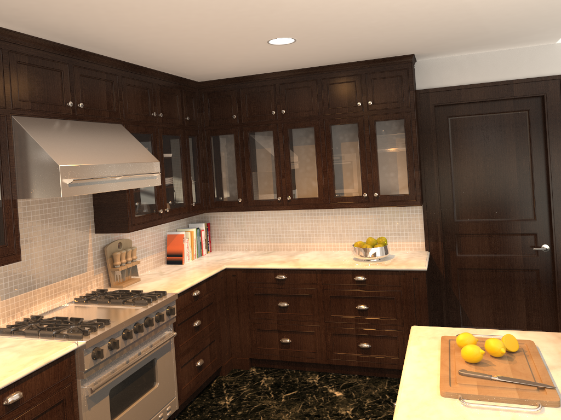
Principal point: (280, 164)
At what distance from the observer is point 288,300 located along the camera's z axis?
4.07 metres

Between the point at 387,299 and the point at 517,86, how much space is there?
205cm

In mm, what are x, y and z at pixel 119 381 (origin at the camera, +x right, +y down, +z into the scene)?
(-938, 1268, 2813)

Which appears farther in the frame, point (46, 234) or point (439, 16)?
point (46, 234)

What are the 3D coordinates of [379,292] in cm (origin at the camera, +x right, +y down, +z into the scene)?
(78, 101, 381)

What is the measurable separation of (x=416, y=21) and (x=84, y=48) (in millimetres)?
2112

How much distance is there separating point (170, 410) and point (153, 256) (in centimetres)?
136

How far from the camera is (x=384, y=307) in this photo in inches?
150

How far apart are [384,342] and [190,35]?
274cm

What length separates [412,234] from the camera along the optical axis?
4.31m

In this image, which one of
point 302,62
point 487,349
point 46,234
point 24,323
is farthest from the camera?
point 302,62

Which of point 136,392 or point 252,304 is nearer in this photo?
point 136,392

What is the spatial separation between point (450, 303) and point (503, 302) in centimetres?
44

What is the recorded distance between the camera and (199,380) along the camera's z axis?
372 cm

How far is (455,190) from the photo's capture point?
4.27m

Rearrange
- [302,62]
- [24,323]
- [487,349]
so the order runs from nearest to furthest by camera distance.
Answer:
[487,349]
[24,323]
[302,62]

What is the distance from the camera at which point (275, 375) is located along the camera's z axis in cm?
403

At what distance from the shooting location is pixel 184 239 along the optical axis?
443 cm

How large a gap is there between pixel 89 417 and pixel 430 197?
3.06 m

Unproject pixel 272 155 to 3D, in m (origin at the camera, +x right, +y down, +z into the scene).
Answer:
(-0.08, -0.09, 4.40)

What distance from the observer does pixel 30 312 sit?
9.86 ft

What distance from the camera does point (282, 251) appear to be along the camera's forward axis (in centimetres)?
467

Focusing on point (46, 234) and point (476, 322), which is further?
point (476, 322)
